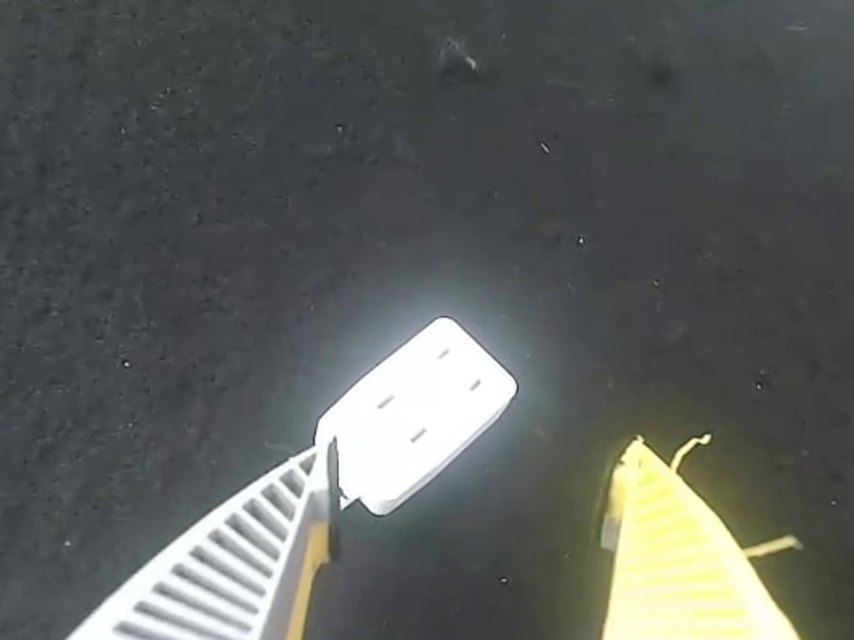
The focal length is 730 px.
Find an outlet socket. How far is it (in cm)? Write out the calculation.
Pixel: (416, 413)
Opposite edges: (366, 373), (447, 464)
Apparent size = √((447 - 366)² + (464 - 373)²) = 122 px
Physical size ≈ 3.1 cm
Depth = focal length × physical size / apparent size = 730 × 3.1 / 122 = 18.5 cm
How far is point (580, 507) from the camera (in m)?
0.202
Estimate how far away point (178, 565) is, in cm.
9.5
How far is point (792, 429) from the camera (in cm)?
22.7
